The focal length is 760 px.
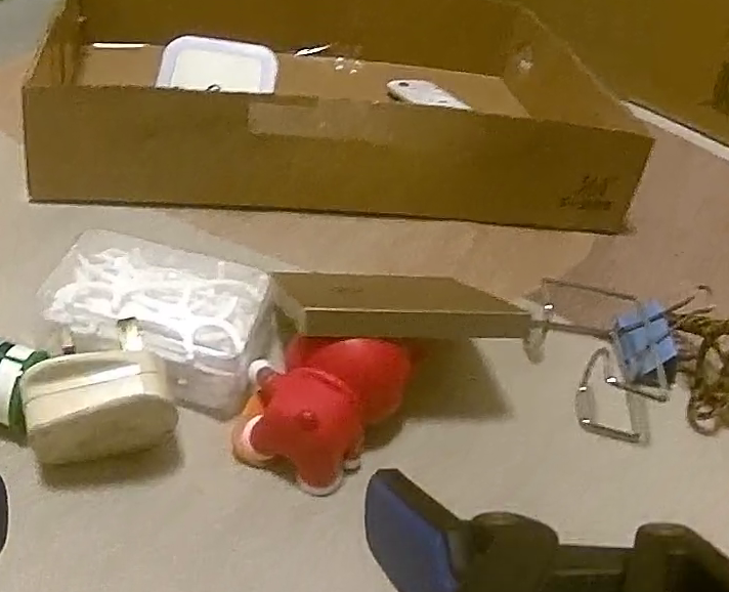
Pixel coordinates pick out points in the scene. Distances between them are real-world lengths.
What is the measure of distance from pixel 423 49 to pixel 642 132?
212 mm

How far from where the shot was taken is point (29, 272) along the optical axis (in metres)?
0.310

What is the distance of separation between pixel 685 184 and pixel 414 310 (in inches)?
13.34

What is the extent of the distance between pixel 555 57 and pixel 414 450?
32.8 centimetres

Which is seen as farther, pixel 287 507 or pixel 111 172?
pixel 111 172

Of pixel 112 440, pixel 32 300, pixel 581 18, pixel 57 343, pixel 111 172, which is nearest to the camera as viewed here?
pixel 112 440

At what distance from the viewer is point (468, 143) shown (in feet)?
1.221

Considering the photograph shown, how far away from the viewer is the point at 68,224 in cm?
33.9

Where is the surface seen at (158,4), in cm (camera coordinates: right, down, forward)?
(-13.7, -20.4, 49.0)

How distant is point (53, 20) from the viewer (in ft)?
1.228

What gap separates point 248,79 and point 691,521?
0.303 metres

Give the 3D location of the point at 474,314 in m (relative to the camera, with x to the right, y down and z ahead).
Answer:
(0.039, 0.007, 0.268)

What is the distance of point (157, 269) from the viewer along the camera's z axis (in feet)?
0.938

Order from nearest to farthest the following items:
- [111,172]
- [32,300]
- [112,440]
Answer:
1. [112,440]
2. [32,300]
3. [111,172]

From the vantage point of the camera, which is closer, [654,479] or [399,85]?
[654,479]

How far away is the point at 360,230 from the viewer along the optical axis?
0.382 m

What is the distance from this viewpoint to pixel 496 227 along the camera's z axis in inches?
16.17

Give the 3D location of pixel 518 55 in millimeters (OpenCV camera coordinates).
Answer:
(123, -179, 553)

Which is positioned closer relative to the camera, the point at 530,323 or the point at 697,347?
the point at 530,323

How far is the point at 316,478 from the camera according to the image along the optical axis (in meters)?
0.253

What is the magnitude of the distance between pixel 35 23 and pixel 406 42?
0.285m

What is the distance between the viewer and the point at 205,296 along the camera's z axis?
280 millimetres

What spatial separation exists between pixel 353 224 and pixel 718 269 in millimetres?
230
